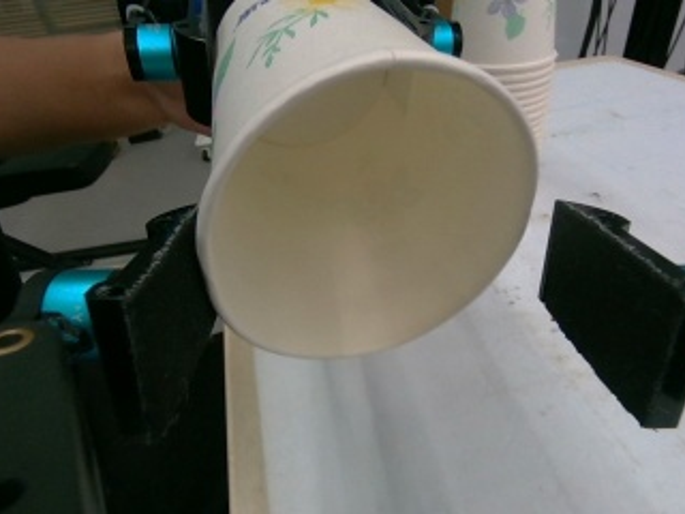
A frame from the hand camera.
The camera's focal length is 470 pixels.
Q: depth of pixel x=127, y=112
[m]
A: 0.299 m
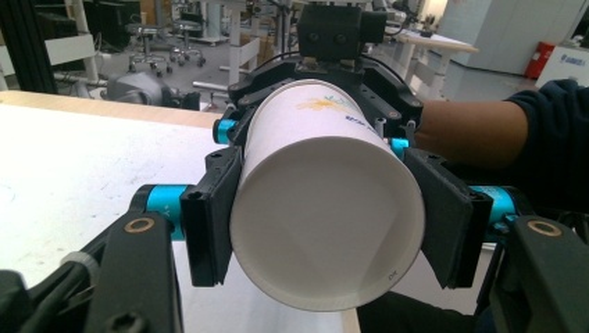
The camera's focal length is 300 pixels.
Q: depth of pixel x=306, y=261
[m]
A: 0.084 m
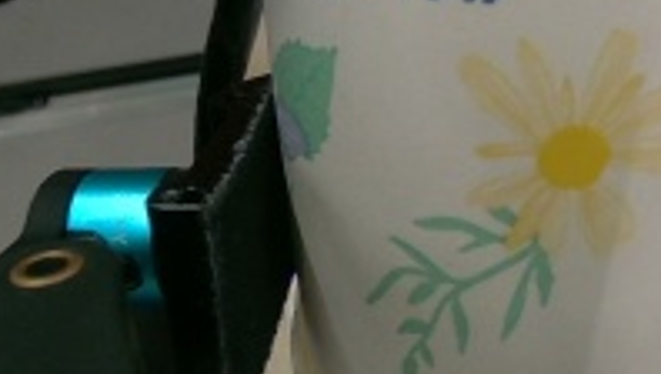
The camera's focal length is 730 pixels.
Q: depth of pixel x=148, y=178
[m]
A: 0.090 m
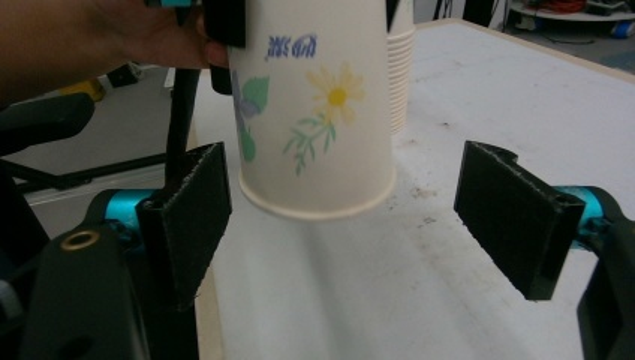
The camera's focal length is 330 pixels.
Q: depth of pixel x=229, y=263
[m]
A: 0.235 m
